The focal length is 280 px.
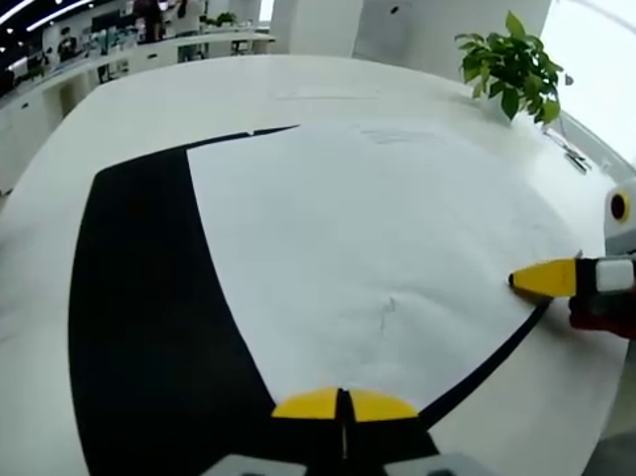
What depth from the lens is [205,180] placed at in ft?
0.744

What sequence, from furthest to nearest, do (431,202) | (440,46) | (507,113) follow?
(440,46)
(507,113)
(431,202)

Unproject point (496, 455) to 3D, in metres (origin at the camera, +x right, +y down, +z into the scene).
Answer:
(0.094, 0.115, 0.091)

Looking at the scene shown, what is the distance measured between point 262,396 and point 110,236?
0.165 metres

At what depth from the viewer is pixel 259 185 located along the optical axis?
0.737ft

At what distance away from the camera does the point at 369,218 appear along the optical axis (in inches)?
8.09

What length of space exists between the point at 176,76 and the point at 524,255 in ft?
2.617

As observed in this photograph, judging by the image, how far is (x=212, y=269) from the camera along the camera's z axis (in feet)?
0.532

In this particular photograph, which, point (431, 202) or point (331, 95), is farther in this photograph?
point (331, 95)

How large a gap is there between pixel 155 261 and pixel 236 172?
111 mm

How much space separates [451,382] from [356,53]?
3904 millimetres

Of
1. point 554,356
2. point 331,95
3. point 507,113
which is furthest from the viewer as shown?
point 507,113

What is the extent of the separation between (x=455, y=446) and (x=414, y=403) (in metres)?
0.035

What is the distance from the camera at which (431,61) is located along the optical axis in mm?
2320

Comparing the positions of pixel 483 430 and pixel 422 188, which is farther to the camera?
pixel 422 188

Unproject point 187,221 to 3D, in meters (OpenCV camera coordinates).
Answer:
(-0.097, -0.014, 0.190)

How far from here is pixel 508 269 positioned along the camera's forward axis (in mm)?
180

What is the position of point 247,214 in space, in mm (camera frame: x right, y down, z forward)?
(-51, -17, 198)

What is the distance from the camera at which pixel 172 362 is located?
11.7cm

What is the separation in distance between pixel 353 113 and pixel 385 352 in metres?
0.373

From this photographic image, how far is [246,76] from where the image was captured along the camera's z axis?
547 millimetres

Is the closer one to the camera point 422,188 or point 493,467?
point 493,467

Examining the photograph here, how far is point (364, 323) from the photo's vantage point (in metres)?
0.143
